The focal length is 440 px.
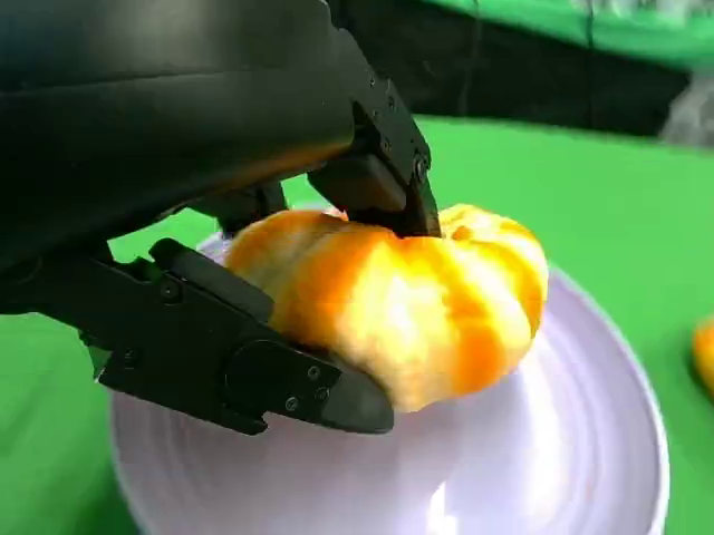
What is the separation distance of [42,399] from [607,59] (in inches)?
32.94

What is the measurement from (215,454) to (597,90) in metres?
0.811

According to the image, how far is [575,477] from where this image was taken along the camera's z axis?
152 millimetres

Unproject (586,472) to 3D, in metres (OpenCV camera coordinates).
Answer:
(0.078, 0.072, 0.153)

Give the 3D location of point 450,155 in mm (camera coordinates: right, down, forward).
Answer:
(76, -100, 383)

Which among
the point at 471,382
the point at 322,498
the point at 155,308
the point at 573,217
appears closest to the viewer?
the point at 155,308

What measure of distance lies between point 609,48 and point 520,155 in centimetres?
45.3

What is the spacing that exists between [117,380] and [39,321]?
0.146 m

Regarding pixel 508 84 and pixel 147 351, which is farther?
pixel 508 84

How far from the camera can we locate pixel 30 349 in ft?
0.574

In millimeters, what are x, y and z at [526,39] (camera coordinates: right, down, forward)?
(259, -366, 691)

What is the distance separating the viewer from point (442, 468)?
15.2cm

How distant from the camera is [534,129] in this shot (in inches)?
18.29

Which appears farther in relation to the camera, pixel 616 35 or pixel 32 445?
pixel 616 35

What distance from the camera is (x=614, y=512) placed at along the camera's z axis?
0.449ft

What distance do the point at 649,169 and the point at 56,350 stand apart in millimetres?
473

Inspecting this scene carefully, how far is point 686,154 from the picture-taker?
0.458m

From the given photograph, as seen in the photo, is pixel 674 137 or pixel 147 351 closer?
pixel 147 351

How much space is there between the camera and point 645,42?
2.226ft

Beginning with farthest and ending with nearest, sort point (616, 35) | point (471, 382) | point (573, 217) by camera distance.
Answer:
point (616, 35), point (573, 217), point (471, 382)

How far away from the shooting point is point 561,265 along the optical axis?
0.265 meters

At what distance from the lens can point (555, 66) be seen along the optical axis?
0.709 metres

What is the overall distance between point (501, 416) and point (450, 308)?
80 millimetres
